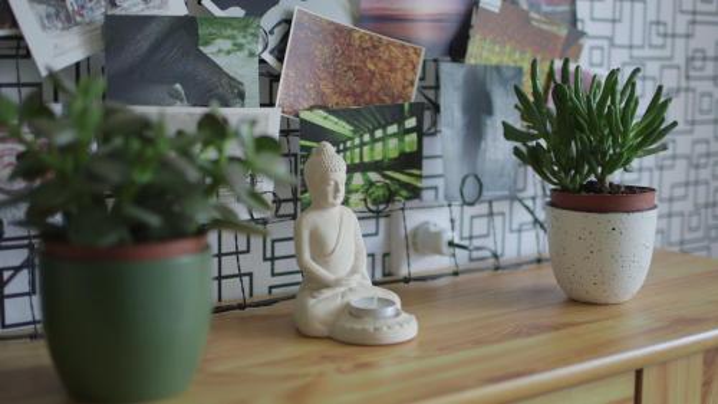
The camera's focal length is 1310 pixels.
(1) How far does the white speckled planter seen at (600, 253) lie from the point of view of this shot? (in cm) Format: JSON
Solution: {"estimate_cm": 116.8}
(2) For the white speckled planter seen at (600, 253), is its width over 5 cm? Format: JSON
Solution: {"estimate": true}
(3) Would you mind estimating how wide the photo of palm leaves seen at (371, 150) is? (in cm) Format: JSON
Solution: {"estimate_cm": 12.4}
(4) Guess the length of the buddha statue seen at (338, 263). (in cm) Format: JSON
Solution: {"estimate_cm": 16.5}
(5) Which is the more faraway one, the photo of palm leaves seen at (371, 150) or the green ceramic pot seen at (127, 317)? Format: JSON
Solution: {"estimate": "photo of palm leaves"}
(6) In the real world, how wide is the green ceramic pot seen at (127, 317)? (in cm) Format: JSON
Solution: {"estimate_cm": 11.8}
